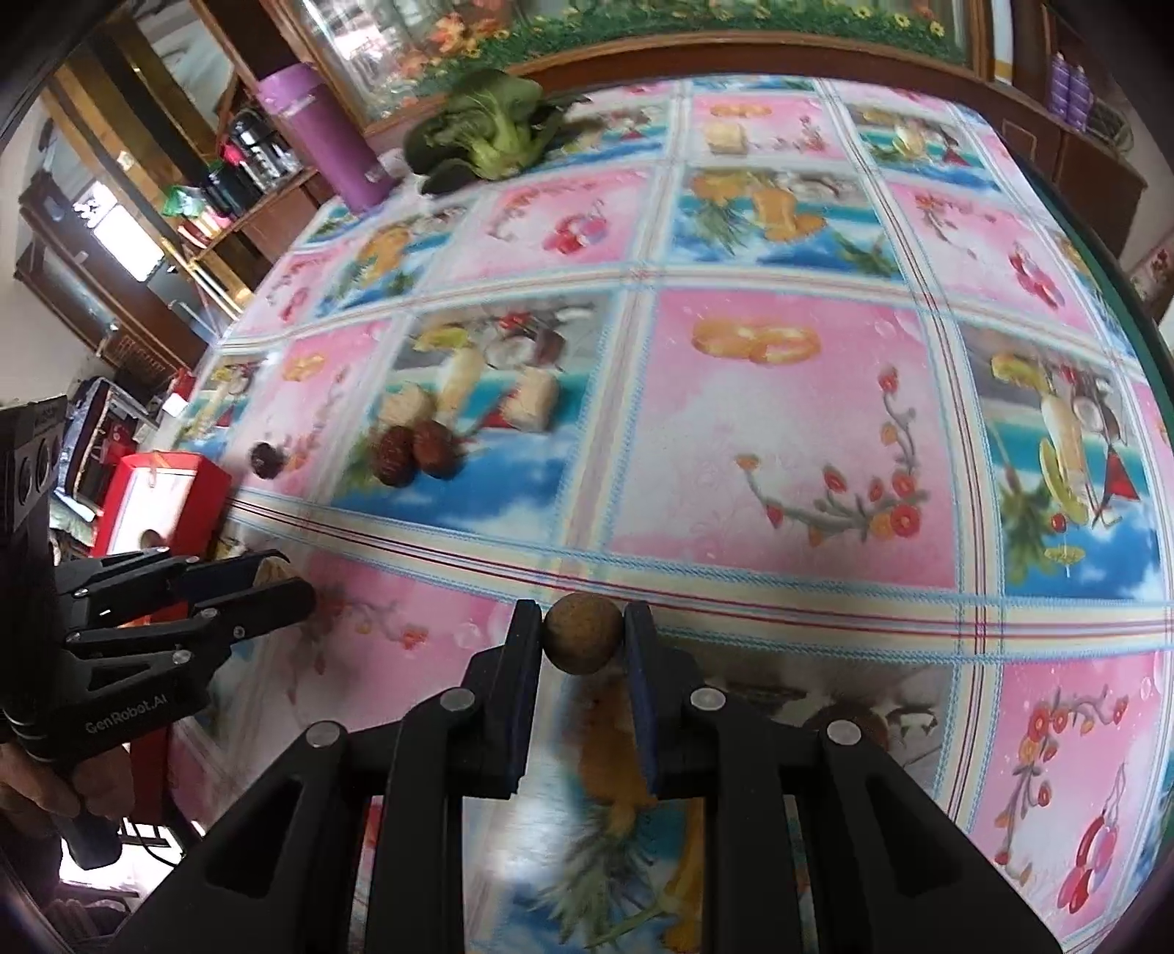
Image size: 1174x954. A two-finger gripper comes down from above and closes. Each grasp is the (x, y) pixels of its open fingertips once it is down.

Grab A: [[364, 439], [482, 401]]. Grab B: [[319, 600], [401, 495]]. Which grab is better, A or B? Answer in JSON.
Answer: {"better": "A", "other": "misses"}

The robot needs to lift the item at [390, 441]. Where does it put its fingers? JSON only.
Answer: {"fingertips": [[367, 499], [458, 398]]}

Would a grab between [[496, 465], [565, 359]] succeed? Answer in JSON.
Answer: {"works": true}

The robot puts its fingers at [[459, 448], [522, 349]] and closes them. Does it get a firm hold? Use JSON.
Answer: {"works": false, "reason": "misses"}

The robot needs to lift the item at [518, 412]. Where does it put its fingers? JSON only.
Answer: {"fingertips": [[520, 482], [553, 352]]}

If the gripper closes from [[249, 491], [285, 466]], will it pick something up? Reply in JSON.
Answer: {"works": false, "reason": "slips"}

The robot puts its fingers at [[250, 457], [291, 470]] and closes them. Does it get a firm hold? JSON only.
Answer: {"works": false, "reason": "blocked"}

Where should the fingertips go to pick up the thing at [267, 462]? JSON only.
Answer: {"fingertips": [[252, 492], [285, 434]]}

